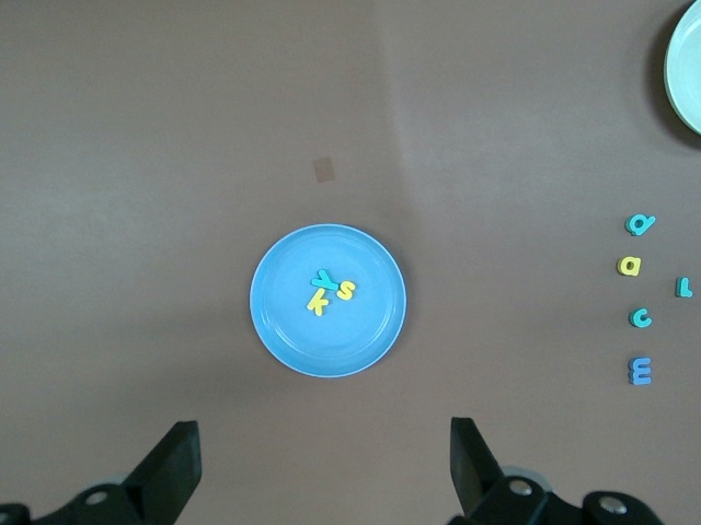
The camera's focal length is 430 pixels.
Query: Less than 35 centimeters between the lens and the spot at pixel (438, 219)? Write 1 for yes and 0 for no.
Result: 0
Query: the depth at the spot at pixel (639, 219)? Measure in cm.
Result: 54.5
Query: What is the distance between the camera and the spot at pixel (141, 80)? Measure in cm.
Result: 53.7
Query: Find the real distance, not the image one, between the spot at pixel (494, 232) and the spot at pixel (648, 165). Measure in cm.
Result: 21.6
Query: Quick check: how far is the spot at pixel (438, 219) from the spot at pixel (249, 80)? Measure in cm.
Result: 30.0
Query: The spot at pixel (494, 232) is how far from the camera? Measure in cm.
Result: 55.2
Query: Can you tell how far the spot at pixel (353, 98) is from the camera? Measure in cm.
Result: 53.7
